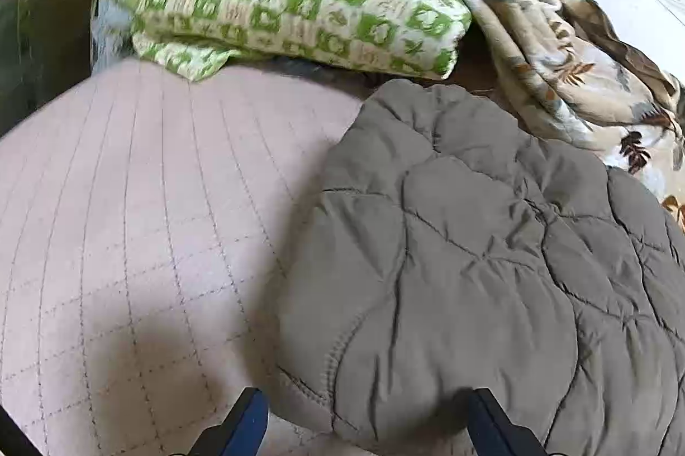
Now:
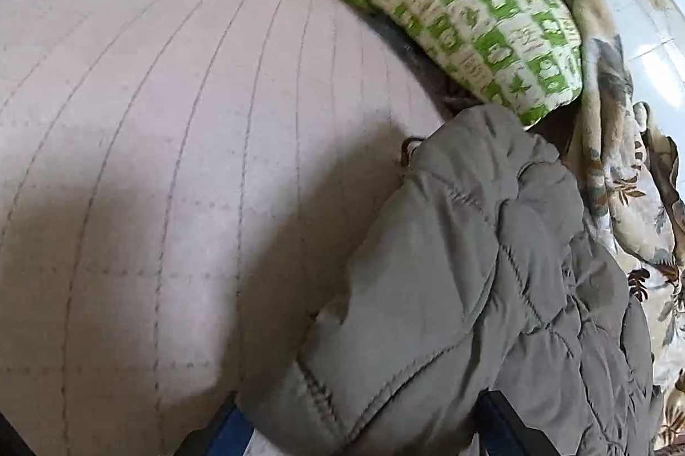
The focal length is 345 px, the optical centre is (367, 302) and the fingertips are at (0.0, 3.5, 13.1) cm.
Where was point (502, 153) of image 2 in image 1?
[401, 127]
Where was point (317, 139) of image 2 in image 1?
[271, 198]
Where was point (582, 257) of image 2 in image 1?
[536, 163]
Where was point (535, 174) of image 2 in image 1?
[446, 123]
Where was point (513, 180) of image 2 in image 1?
[421, 142]
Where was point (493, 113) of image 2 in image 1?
[386, 93]
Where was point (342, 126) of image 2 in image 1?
[289, 174]
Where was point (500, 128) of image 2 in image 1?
[396, 104]
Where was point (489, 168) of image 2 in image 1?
[384, 152]
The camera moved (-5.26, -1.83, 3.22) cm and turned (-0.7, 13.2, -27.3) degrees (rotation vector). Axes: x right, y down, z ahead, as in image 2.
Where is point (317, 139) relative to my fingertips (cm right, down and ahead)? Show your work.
In image 1: (271, 198)
Lens distortion: noticeable, but triangulation still works here
With the camera's turn undone = (271, 198) rotated by (0.7, -13.2, 27.3) degrees = (248, 131)
Disparity in x = 248 − 317 = -69 px
Pixels from centre = 248 − 367 = -119 px
Depth = (focal length × move right − pixels from centre × move ahead) ÷ disparity = (345 × (-5.26) − (-119) × 3.22) ÷ (-69) = (-1814.7 − (-383.18)) ÷ (-69) = -1431.52 ÷ (-69) = 20.7 cm
Right of the camera ≈ -3.3 cm
Down from the camera ≈ -10.8 cm
Offset = (right, down, depth) − fingertips = (-3.3, -10.8, 20.7) − (0.0, 3.5, 13.1) = (-3.3, -14.3, 7.6) cm
Would the fingertips close on that exact spot? no
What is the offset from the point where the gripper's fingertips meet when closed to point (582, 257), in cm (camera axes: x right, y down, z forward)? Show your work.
In image 1: (536, 163)
Lens distortion: noticeable, but triangulation still works here
With the camera's turn undone = (536, 163) rotated by (0.7, -13.2, 27.3) degrees = (489, 239)
Disparity in x = 489 − 582 = -93 px
Pixels from centre = 489 − 367 = 122 px
Depth = (focal length × move right − pixels from centre × move ahead) ÷ disparity = (345 × (-5.26) − 122 × 3.22) ÷ (-93) = (-1814.7 − 392.84) ÷ (-93) = -2207.54 ÷ (-93) = 23.7 cm
Right of the camera ≈ 17.3 cm
Down from the camera ≈ -3.7 cm
Offset = (right, down, depth) − fingertips = (17.3, -3.7, 23.7) − (0.0, 3.5, 13.1) = (17.3, -7.2, 10.6) cm
Would the fingertips close on that exact spot? no
